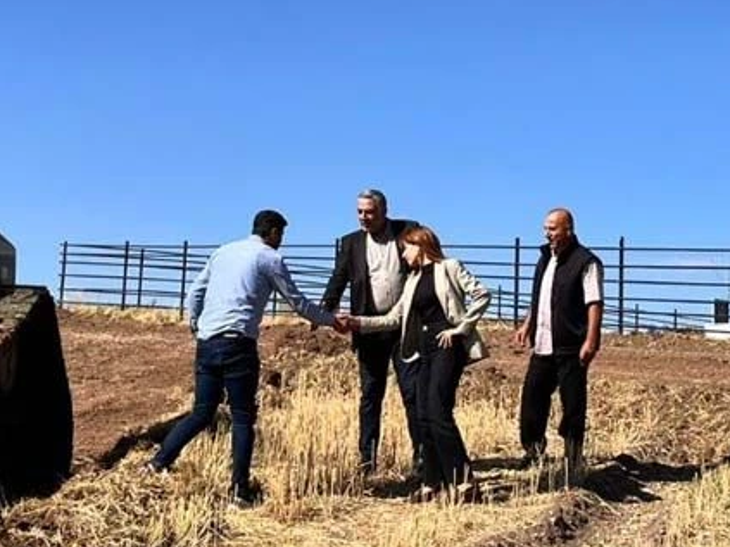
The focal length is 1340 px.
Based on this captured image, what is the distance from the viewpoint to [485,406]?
43.9ft

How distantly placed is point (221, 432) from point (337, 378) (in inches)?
186

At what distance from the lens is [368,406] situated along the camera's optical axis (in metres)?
9.10

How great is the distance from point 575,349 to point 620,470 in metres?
1.85

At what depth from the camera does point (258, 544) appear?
689 cm

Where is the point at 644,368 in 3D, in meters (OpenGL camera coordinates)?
(3.46, -1.19, -16.62)

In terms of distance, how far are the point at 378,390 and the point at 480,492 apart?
1.01m

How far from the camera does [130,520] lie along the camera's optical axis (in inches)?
270

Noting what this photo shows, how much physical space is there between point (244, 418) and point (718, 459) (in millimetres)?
4864

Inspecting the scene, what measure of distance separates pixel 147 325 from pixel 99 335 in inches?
81.8

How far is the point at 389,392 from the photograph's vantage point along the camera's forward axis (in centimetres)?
1392

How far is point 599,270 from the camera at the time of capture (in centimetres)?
894

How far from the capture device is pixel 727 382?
15.0 metres

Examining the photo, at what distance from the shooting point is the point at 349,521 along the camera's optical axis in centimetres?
766

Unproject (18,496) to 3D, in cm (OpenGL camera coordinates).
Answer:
(-223, -143, -844)

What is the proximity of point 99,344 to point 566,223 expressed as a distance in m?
13.6

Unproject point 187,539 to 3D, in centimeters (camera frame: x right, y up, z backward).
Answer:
(-92, -138, -680)

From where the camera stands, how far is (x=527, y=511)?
26.1 ft
